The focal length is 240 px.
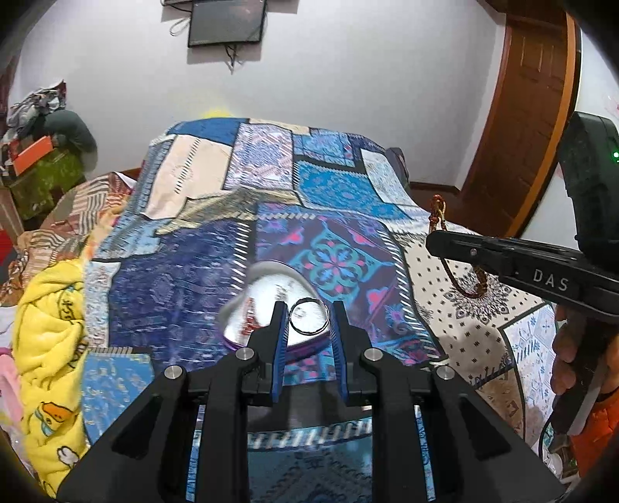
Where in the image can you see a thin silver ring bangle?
(308,315)

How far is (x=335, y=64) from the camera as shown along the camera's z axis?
1.07m

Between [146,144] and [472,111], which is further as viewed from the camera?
[472,111]

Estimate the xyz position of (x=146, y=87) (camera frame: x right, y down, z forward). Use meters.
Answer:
(-0.927, -0.912, 0.855)

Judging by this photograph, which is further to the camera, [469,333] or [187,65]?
[187,65]

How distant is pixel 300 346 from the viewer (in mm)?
181

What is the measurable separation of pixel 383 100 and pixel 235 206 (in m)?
1.43

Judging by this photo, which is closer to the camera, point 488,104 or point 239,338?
point 239,338

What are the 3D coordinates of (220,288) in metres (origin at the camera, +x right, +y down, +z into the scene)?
(-0.095, 0.041, 0.236)

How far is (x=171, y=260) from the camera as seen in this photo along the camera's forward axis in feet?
0.81

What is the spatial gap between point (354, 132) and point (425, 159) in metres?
0.71

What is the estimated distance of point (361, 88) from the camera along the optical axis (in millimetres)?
1207

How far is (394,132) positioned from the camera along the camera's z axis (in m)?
1.47

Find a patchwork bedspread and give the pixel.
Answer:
[271, 186]

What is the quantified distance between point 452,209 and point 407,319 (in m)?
1.96

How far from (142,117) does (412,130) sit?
1813 mm

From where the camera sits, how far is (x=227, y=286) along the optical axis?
0.785 ft

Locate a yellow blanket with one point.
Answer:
(50, 310)

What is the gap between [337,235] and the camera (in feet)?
1.02

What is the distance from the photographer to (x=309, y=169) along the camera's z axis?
606 mm

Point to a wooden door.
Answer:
(522, 136)

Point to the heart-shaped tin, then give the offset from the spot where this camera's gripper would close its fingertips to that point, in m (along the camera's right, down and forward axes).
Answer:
(267, 279), offset (-0.043, -0.005, 0.105)
